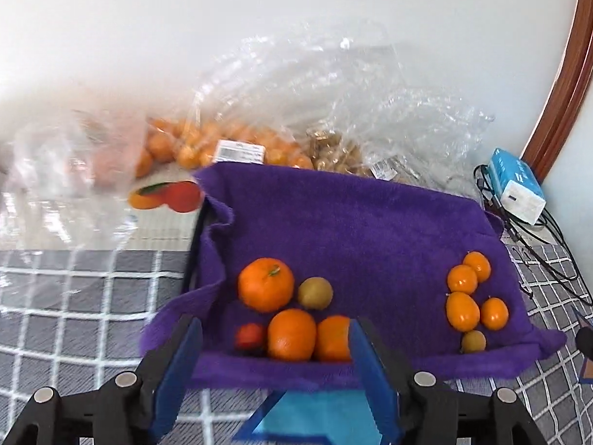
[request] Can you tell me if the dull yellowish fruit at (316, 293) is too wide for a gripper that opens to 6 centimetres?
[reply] no
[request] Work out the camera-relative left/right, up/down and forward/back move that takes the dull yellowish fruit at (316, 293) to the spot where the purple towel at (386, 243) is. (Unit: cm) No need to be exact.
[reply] 8 centimetres to the right, 4 centimetres up and 7 centimetres forward
